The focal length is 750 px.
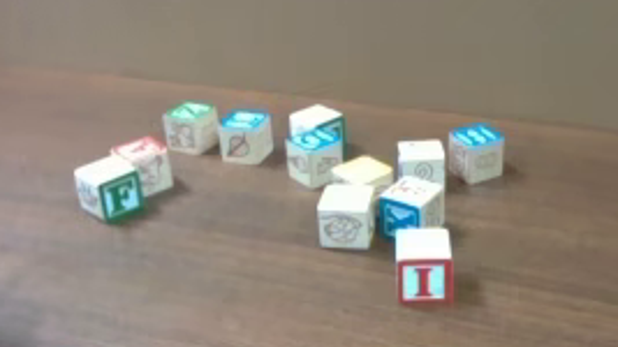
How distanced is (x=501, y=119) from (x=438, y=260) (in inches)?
10.36

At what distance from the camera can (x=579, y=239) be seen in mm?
451

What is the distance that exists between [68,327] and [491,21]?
1.254 ft

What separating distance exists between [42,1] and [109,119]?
18.5cm

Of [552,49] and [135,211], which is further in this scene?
[552,49]

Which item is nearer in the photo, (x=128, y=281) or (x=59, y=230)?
(x=128, y=281)

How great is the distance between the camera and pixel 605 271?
41.8 centimetres

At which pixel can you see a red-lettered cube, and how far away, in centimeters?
(424, 278), 40.1 centimeters

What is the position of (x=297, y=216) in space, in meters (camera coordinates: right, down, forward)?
(-0.005, 0.028, 0.506)

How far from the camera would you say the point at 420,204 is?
45.0 cm

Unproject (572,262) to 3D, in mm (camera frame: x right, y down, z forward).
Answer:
(157, 53, 429)

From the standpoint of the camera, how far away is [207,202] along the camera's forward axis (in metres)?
0.533

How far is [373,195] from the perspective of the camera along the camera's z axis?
18.31 inches

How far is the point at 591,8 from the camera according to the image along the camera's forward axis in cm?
55.3

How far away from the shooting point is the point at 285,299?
16.74 inches

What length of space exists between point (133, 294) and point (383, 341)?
0.488ft

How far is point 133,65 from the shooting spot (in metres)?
0.779

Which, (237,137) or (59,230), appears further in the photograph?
(237,137)
